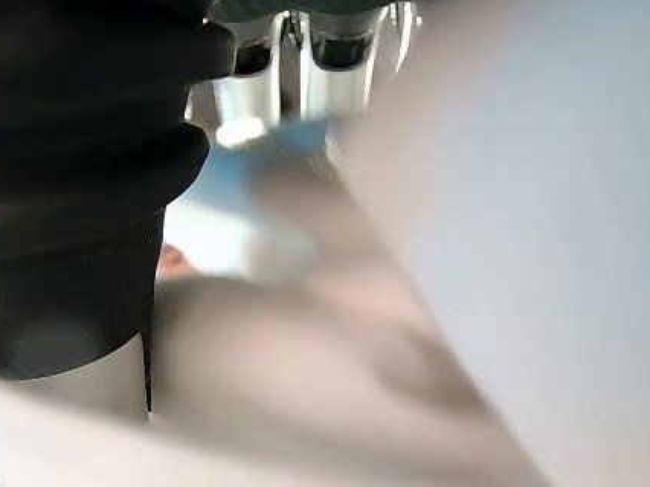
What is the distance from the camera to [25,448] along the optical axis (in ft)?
0.18

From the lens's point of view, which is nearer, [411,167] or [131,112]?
[131,112]

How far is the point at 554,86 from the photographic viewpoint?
0.224ft

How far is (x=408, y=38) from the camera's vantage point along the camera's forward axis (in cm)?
8.1

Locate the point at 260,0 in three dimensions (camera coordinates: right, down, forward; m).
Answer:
(-0.011, -0.041, 0.085)

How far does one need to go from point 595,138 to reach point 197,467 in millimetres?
64

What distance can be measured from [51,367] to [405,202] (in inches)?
2.19

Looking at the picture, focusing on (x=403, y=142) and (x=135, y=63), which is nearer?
(x=135, y=63)

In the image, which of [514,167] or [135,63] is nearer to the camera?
[135,63]

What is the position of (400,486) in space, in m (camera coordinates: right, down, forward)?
(0.009, 0.028, 0.055)

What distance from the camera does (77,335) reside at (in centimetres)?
6.0

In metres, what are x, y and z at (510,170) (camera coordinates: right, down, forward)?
(0.024, -0.009, 0.069)

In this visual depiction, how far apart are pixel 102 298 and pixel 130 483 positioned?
0.02m

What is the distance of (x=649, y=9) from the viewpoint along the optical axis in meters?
0.06

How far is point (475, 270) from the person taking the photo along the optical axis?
0.223 feet

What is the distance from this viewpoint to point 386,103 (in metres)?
0.08

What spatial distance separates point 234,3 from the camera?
8.0cm

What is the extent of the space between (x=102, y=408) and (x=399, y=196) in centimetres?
5.3

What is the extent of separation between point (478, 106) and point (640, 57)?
1.7 centimetres

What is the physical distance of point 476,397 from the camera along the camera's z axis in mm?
66
